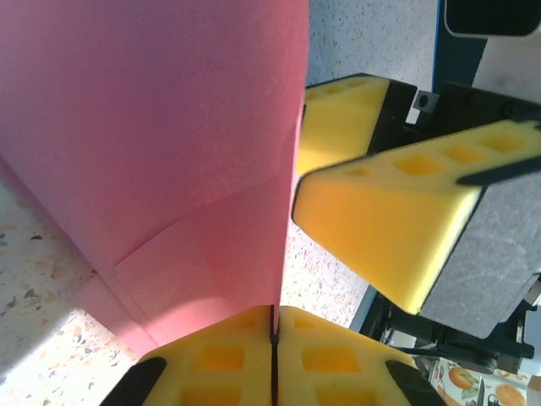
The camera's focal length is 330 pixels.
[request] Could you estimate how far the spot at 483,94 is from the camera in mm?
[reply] Approximately 122 mm.
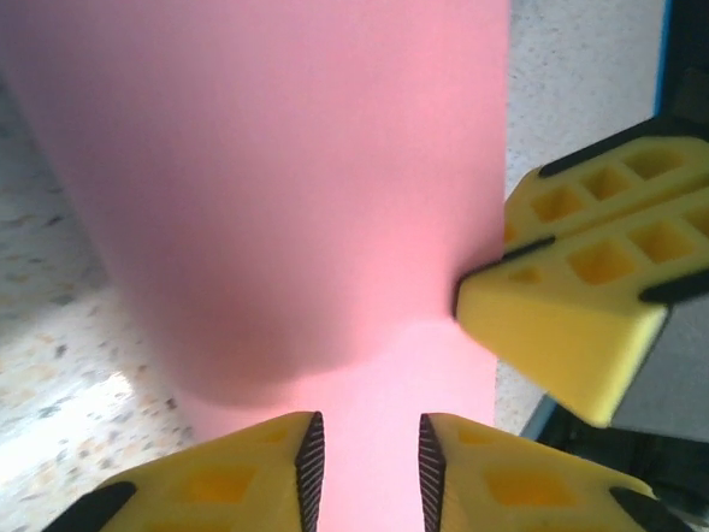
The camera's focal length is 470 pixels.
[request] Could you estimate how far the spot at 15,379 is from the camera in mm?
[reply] Approximately 101 mm.
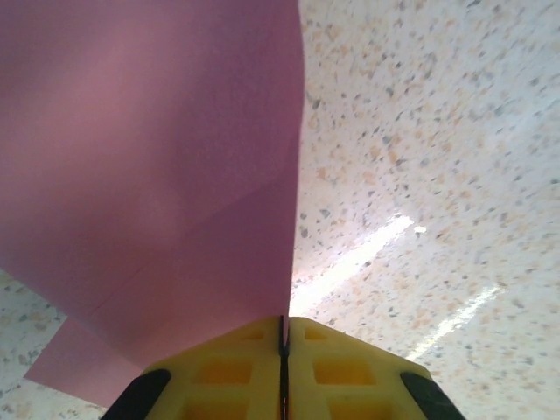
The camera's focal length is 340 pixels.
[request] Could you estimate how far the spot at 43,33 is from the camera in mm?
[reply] Approximately 91 mm.
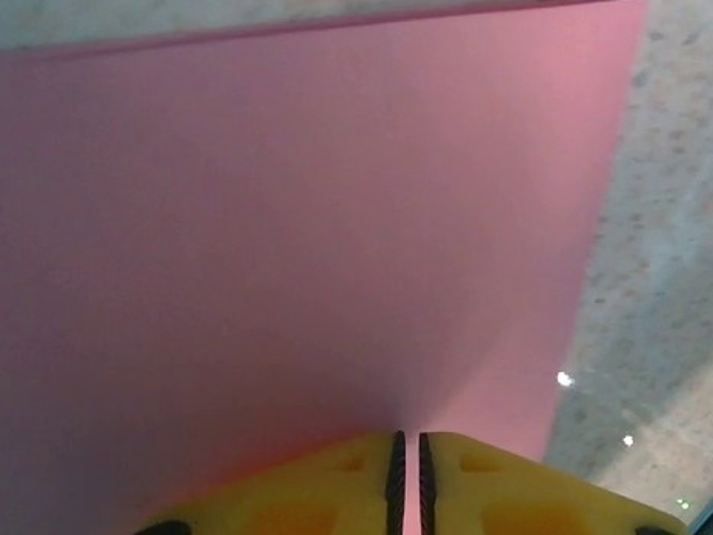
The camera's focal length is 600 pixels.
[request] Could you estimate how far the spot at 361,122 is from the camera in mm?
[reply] Approximately 67 mm.
